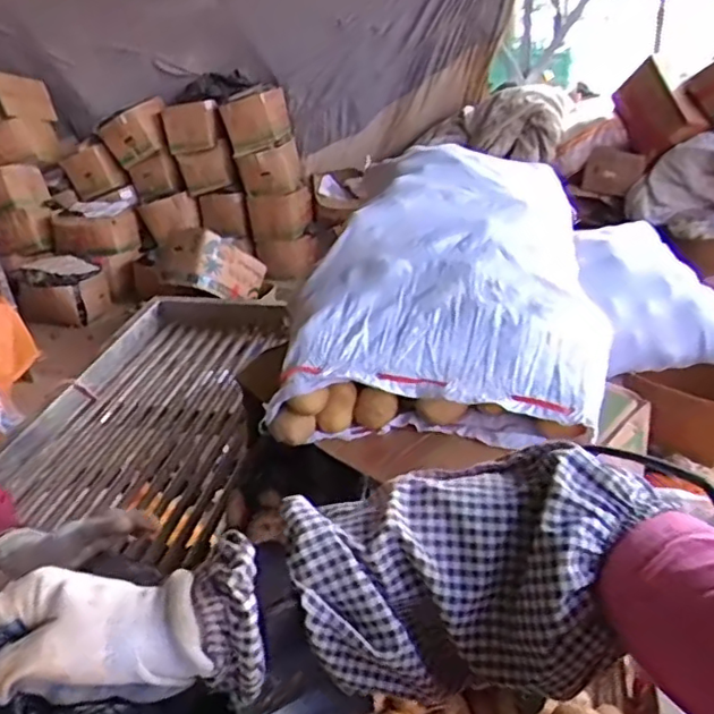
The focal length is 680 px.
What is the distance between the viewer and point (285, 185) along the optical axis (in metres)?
2.579

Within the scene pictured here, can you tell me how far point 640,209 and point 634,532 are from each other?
1527mm

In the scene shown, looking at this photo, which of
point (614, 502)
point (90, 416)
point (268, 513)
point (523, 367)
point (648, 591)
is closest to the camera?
point (648, 591)

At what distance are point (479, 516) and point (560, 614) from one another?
0.202ft

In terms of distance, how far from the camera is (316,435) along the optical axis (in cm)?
76.2

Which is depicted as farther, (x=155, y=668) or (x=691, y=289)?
(x=691, y=289)

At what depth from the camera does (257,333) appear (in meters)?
1.356

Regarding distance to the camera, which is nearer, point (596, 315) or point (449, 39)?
point (596, 315)

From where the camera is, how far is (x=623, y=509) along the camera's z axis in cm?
34.9

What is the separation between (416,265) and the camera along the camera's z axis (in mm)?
759

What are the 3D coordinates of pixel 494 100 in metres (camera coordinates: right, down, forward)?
(0.358, -0.667, 1.778)

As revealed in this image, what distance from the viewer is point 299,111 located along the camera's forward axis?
8.288 ft

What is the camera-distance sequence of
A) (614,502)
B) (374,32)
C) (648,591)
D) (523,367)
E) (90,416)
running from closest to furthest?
(648,591) → (614,502) → (523,367) → (90,416) → (374,32)

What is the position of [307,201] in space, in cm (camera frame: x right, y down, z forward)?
(-18.8, -59.5, 261.4)

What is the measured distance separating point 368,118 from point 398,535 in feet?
7.391

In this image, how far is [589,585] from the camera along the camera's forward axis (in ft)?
1.084

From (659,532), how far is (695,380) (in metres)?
1.349

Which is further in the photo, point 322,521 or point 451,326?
point 451,326

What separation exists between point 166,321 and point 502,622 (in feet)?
3.817

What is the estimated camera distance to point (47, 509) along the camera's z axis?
3.638 ft

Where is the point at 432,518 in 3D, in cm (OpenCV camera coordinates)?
(4.0, 8.7, 36.8)

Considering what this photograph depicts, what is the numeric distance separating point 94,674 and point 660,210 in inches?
64.84

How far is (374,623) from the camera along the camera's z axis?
34.6 centimetres
